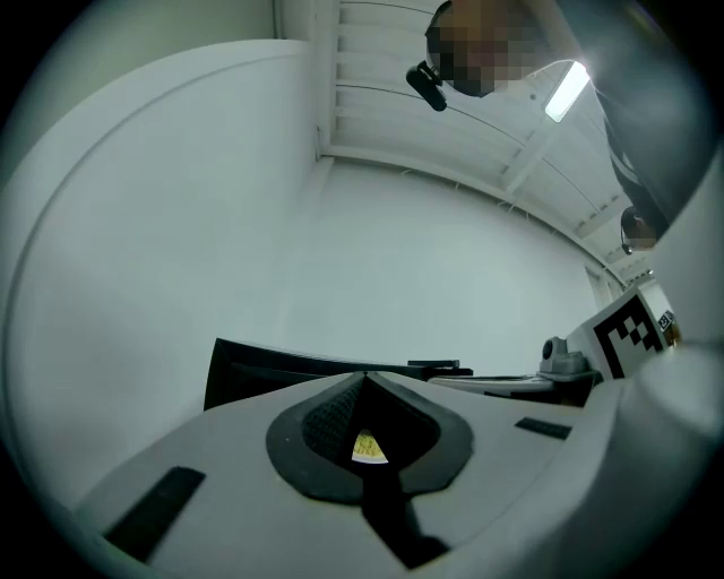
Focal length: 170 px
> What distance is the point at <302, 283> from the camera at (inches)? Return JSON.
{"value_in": 40.2}
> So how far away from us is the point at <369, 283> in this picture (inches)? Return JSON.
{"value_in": 42.8}
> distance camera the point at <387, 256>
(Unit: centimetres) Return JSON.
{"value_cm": 116.8}
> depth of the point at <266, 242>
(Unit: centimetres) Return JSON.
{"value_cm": 84.9}
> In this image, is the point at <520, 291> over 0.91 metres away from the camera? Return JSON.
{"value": true}
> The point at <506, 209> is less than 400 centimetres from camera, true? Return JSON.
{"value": true}
